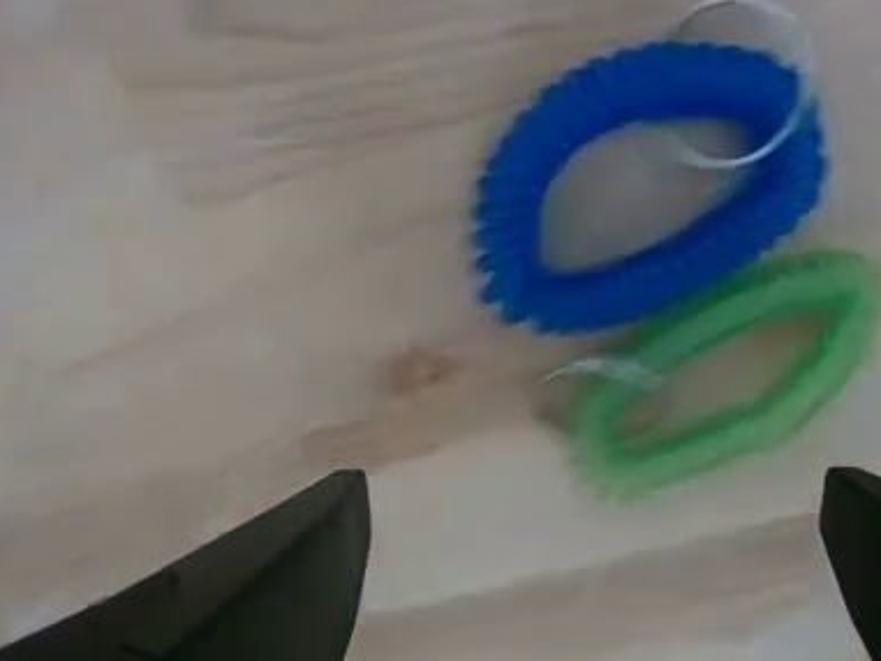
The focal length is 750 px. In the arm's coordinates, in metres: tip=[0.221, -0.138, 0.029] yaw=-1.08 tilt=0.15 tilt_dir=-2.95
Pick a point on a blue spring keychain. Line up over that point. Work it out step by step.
Blue spring keychain: pixel (650, 183)
Going straight down, the gripper lands at: (582, 378)
Gap right in the picture ≈ 0.010 m
Gap up in the picture ≈ 0.036 m
Picture right, in the arm's axes = (cos(yaw), sin(yaw)) = (cos(-1.08), sin(-1.08)) = (0.471, -0.882)
Picture up, in the arm's axes = (-sin(yaw), cos(yaw)) = (0.882, 0.471)
Move = gap right * picture right + gap up * picture up = 0.010 * (0.471, -0.882) + 0.036 * (0.882, 0.471) = (0.036, 0.008) m
Target = tip + move = (0.221, -0.138) + (0.036, 0.008) = (0.257, -0.130) m
Length of the move = sqrt(0.036^2 + 0.008^2) = 0.037 m
Lined up before the move (within 0.02 m)? 0.037 >= 0.02, so no
